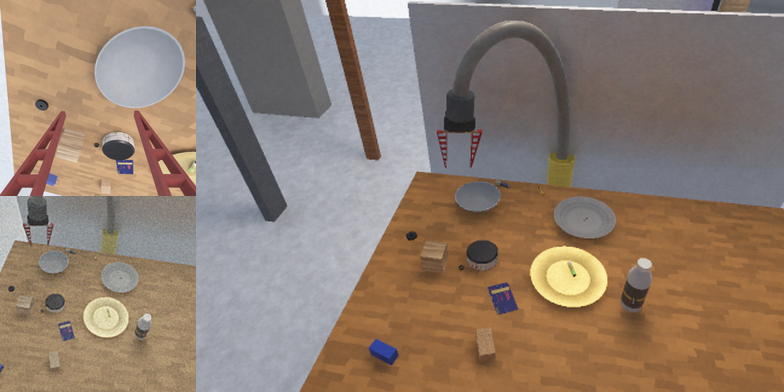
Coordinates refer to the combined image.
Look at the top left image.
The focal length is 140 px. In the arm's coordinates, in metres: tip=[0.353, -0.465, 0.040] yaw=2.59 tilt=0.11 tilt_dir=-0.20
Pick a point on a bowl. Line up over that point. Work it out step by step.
Bowl: at (139, 67)
Spot straight below the gripper: (106, 64)
Error right in the image ≈ 0.060 m
Error up in the image ≈ -0.008 m
Image right, in the arm's axes = (cos(yaw), sin(yaw)) = (cos(2.59), sin(2.59)) = (-0.852, 0.524)
Image up, in the arm's axes = (-sin(yaw), cos(yaw)) = (-0.524, -0.852)
Move = error right × image right + error up × image up = 0.060 × (-0.852, 0.524) + (-0.008) × (-0.524, -0.852) = (-0.047, 0.038) m
Target = tip + move = (0.353, -0.465) + (-0.047, 0.038) = (0.306, -0.427) m
Length of the move = √((-0.047)² + 0.038²) = 0.060 m
Lined up already (within 0.02 m)? 0.060 ≥ 0.02, so no
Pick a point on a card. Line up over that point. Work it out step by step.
Card: at (125, 167)
Spot straight below the gripper: (106, 64)
Error right in the image ≈ 0.069 m
Error up in the image ≈ -0.359 m
Image right, in the arm's axes = (cos(yaw), sin(yaw)) = (cos(2.59), sin(2.59)) = (-0.852, 0.524)
Image up, in the arm's axes = (-sin(yaw), cos(yaw)) = (-0.524, -0.852)
Move = error right × image right + error up × image up = 0.069 × (-0.852, 0.524) + (-0.359) × (-0.524, -0.852) = (0.129, 0.342) m
Target = tip + move = (0.353, -0.465) + (0.129, 0.342) = (0.482, -0.123) m
Length of the move = √(0.129² + 0.342²) = 0.366 m
Lined up already (within 0.02 m)? 0.366 ≥ 0.02, so no
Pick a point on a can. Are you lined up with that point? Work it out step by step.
Can: at (118, 146)
Spot straight below the gripper: (106, 64)
Error right in the image ≈ 0.035 m
Error up in the image ≈ -0.204 m
Image right, in the arm's axes = (cos(yaw), sin(yaw)) = (cos(2.59), sin(2.59)) = (-0.852, 0.524)
Image up, in the arm's axes = (-sin(yaw), cos(yaw)) = (-0.524, -0.852)
Move = error right × image right + error up × image up = 0.035 × (-0.852, 0.524) + (-0.204) × (-0.524, -0.852) = (0.077, 0.192) m
Target = tip + move = (0.353, -0.465) + (0.077, 0.192) = (0.430, -0.273) m
Length of the move = √(0.077² + 0.192²) = 0.207 m
Lined up (within 0.02 m)? 0.207 ≥ 0.02, so no
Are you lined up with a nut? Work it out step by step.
Nut: at (96, 144)
Spot straight below the gripper: (106, 64)
Error right in the image ≈ -0.024 m
Error up in the image ≈ -0.246 m
Image right, in the arm's axes = (cos(yaw), sin(yaw)) = (cos(2.59), sin(2.59)) = (-0.852, 0.524)
Image up, in the arm's axes = (-sin(yaw), cos(yaw)) = (-0.524, -0.852)
Move = error right × image right + error up × image up = -0.024 × (-0.852, 0.524) + (-0.246) × (-0.524, -0.852) = (0.149, 0.197) m
Target = tip + move = (0.353, -0.465) + (0.149, 0.197) = (0.502, -0.268) m
Length of the move = √(0.149² + 0.197²) = 0.247 m
Lined up (within 0.02 m)? 0.247 ≥ 0.02, so no
